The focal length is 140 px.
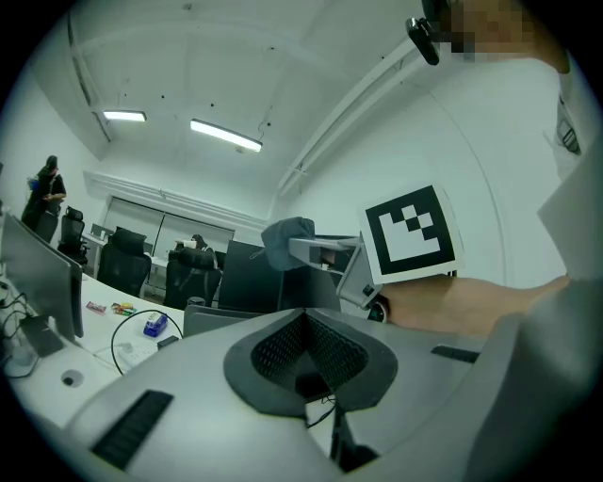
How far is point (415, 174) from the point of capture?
86.5 cm

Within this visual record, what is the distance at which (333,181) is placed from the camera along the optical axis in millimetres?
1972

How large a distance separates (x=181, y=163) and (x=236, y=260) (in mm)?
3717

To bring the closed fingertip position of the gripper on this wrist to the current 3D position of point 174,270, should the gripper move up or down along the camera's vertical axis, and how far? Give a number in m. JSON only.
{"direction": "down", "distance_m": 0.233}

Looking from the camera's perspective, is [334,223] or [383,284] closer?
[383,284]

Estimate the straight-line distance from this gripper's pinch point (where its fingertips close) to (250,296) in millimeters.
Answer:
427

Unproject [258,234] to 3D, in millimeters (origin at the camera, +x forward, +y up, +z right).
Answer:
(3381, 137, -1067)

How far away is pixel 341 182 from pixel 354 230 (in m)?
0.789

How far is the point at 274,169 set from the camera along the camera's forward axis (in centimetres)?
311.7

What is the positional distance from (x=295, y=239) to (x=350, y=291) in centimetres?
10.0

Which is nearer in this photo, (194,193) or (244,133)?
(244,133)

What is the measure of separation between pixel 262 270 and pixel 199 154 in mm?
3772

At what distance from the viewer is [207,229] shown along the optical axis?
10.096 feet

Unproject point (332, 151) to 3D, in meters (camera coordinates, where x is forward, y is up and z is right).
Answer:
(2.225, 1.569, 0.519)

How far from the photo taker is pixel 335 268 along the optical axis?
13.8 centimetres

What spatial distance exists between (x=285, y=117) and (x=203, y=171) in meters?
2.174

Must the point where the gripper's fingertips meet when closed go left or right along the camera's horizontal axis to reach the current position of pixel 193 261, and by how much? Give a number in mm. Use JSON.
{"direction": "left", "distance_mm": 1062}

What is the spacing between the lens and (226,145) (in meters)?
2.459

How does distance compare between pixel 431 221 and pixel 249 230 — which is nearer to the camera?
pixel 431 221

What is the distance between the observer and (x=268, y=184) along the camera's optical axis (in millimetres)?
3378

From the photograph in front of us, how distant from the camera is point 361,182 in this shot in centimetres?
143.6

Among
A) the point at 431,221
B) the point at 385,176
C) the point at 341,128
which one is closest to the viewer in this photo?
the point at 431,221

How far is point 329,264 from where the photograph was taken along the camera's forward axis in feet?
0.476

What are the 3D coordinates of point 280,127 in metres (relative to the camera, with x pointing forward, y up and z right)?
(2.102, 1.991, -0.388)

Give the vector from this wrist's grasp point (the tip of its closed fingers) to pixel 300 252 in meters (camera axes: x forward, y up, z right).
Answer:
(0.067, 0.038, -0.011)

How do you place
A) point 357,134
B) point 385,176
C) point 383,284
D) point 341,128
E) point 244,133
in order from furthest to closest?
point 244,133
point 357,134
point 341,128
point 385,176
point 383,284

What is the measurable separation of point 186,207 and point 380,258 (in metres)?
3.697
